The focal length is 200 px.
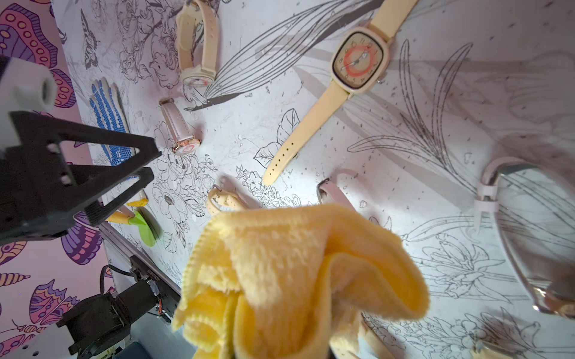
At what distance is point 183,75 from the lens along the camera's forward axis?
19.0 centimetres

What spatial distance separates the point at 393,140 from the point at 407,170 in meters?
0.02

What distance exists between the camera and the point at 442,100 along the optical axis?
120 millimetres

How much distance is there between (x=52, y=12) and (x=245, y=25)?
1.893 feet

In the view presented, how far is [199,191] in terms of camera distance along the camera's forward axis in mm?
282

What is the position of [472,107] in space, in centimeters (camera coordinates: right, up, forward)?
(10.8, 3.6, 11.5)

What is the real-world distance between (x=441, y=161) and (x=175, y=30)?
281mm

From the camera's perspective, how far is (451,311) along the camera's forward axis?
0.15 m

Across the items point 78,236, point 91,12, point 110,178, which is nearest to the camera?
point 110,178

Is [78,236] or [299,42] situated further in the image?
[78,236]

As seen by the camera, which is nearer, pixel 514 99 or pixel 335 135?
pixel 514 99

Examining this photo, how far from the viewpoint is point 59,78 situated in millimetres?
472

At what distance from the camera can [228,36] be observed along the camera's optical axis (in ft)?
0.62

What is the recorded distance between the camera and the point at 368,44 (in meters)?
0.13

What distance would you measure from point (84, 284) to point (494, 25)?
96.0 centimetres

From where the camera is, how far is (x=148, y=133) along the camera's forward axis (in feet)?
1.03

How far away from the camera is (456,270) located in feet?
0.46

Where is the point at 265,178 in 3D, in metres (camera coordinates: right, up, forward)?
(-0.017, -0.002, 0.207)

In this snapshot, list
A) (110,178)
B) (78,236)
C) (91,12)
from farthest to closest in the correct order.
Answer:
(78,236), (91,12), (110,178)

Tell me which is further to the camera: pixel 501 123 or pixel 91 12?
pixel 91 12

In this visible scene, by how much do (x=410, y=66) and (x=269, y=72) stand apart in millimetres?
106

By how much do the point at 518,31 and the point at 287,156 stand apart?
0.14 m

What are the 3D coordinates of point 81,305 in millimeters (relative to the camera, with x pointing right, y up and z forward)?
(-369, -223, 370)
